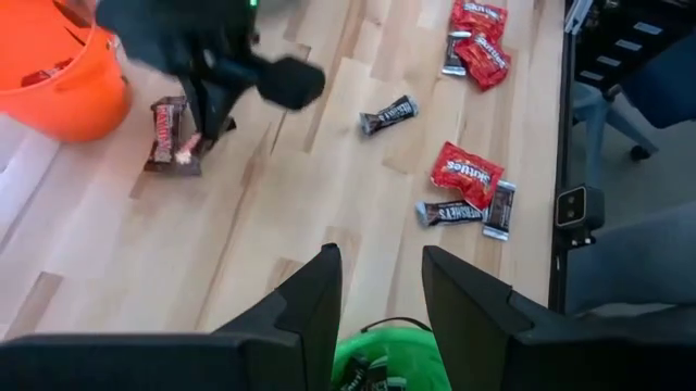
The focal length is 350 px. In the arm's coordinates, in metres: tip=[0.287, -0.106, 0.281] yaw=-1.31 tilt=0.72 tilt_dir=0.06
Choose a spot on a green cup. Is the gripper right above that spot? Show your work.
Green cup: pixel (383, 358)
Where the gripper would land: (315, 308)
Offset right in the picture ≈ 0.062 m
Offset up in the picture ≈ -0.048 m
Picture right, in the arm's axes = (cos(yaw), sin(yaw)) = (cos(-1.31), sin(-1.31)) = (0.258, -0.966)
Picture up, in the arm's axes = (-sin(yaw), cos(yaw)) = (0.966, 0.258)
Move = offset right · picture right + offset up · picture up = 0.062 · (0.258, -0.966) + (-0.048) · (0.966, 0.258) = (-0.030, -0.072) m
Target = tip + move = (0.287, -0.106) + (-0.030, -0.072) = (0.257, -0.178) m
Distance to move = √((-0.030)² + (-0.072)²) = 0.078 m
Lined up (within 0.02 m)? 0.078 ≥ 0.02, so no
